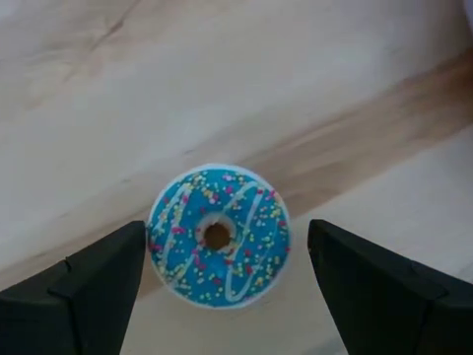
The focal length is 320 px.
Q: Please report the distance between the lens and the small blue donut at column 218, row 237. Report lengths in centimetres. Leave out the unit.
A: 10.4
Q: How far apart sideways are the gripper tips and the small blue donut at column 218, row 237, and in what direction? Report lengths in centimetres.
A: 0.4 left
